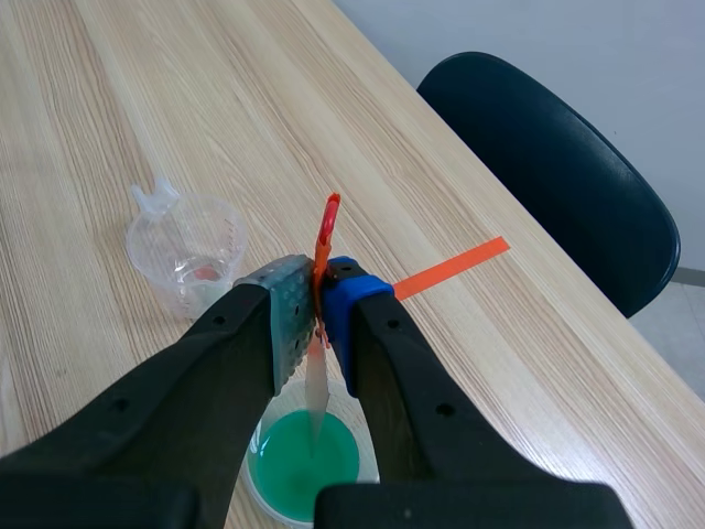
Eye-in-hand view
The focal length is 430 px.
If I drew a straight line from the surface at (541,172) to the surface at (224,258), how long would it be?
~16.0 in

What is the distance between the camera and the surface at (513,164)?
~22.7 in

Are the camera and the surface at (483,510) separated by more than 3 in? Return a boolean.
false

